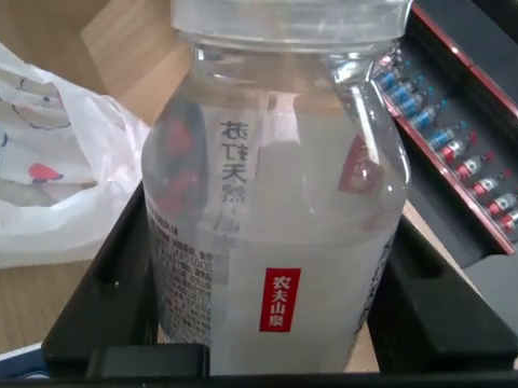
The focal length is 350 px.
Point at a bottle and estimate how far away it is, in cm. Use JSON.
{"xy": [487, 183], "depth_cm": 174.7}
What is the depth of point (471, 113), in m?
1.789
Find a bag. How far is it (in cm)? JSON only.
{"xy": [10, 147], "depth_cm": 31.8}
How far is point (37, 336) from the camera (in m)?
0.250
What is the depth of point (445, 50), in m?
1.780
